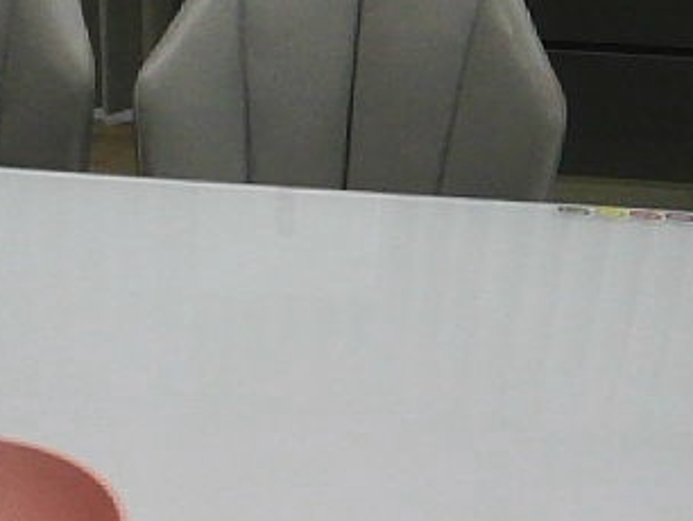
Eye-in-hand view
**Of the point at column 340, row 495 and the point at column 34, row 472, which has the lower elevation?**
the point at column 340, row 495

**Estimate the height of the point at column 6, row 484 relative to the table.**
4.7 centimetres

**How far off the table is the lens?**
26.0 centimetres

